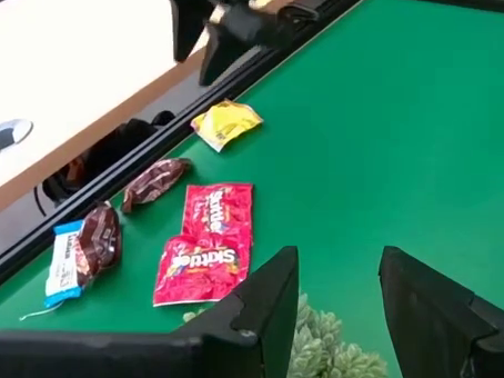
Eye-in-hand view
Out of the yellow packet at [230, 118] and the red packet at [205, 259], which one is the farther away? The yellow packet.
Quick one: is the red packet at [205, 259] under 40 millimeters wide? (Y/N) N.
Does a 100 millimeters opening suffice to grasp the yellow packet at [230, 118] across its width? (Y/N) Y.
